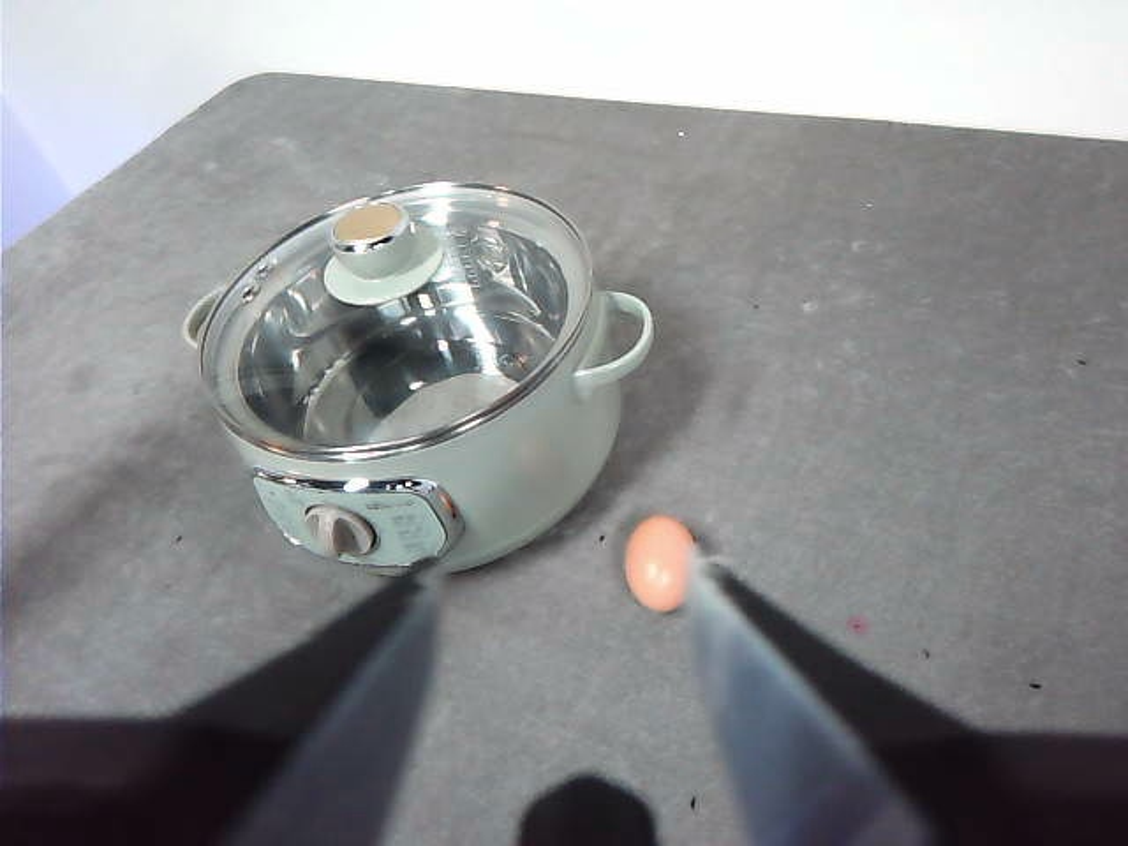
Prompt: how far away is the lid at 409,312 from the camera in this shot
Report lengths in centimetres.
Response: 54.9 centimetres

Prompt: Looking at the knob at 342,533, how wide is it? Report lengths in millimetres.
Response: 35 millimetres

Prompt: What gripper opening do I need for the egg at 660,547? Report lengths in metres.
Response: 0.035 metres

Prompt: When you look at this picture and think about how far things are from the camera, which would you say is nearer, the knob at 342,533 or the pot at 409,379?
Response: The knob

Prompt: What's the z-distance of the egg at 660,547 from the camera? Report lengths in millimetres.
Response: 452 millimetres

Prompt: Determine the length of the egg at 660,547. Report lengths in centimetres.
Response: 5.4 centimetres

